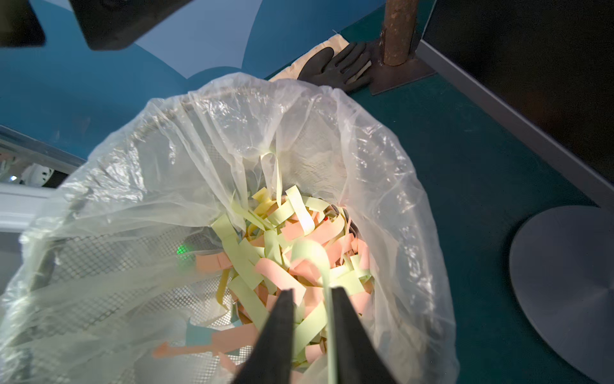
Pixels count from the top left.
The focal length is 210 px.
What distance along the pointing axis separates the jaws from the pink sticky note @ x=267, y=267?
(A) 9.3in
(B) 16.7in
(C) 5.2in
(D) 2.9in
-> C
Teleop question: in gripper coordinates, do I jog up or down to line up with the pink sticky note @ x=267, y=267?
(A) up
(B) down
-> B
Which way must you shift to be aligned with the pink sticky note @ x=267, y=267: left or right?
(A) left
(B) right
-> A
